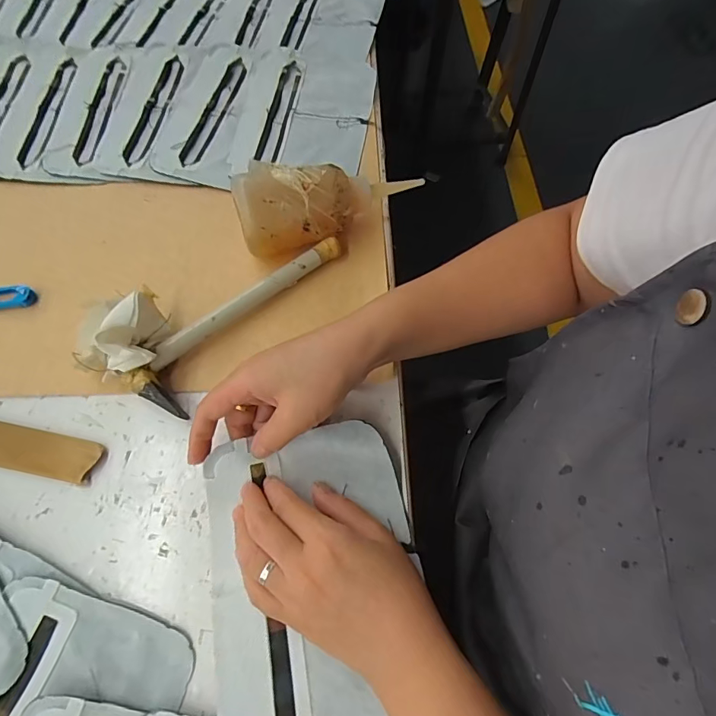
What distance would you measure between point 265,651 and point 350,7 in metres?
0.665

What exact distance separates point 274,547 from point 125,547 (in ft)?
0.369

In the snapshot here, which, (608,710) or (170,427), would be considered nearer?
(608,710)

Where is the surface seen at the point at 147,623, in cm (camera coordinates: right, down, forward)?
(-12.9, 16.3, 27.1)

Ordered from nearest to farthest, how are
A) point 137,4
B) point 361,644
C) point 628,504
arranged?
point 628,504 → point 361,644 → point 137,4

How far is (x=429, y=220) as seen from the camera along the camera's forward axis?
1492 millimetres

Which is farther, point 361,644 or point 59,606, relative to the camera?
point 59,606

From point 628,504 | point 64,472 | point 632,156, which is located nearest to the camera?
point 628,504

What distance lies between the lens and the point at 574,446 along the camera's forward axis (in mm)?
201

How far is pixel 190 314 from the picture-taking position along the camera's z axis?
37.1 centimetres

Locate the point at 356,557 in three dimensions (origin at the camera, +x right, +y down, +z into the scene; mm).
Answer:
(-1, 112, 247)

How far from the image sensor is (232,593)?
0.920 ft

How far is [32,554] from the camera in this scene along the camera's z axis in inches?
11.15

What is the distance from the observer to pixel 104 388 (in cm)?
33.7

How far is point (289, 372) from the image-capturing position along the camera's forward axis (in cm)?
26.6

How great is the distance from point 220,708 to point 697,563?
0.256 metres

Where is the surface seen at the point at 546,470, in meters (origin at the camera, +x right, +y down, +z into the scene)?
(0.091, 0.054, 0.212)

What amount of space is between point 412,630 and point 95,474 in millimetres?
236

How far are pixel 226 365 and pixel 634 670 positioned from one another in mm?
297

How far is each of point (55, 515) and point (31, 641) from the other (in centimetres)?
7.2

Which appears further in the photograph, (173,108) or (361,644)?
(173,108)

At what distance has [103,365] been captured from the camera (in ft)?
1.059

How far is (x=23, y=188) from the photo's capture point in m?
0.406
